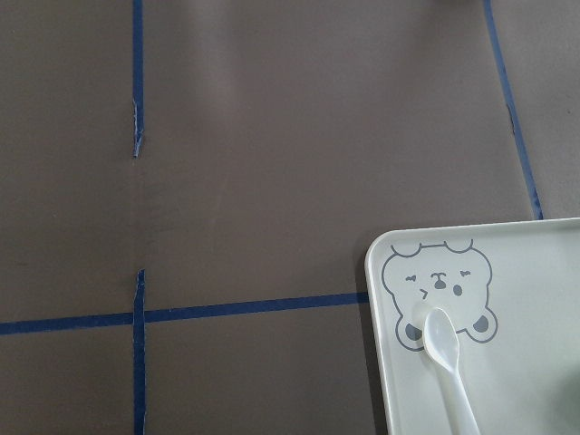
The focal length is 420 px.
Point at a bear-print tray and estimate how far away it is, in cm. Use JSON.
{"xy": [504, 280], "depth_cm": 41.2}
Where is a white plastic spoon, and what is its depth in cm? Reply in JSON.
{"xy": [439, 337], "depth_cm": 38.0}
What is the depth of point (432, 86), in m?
0.459
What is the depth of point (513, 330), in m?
0.400
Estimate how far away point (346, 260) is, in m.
0.396
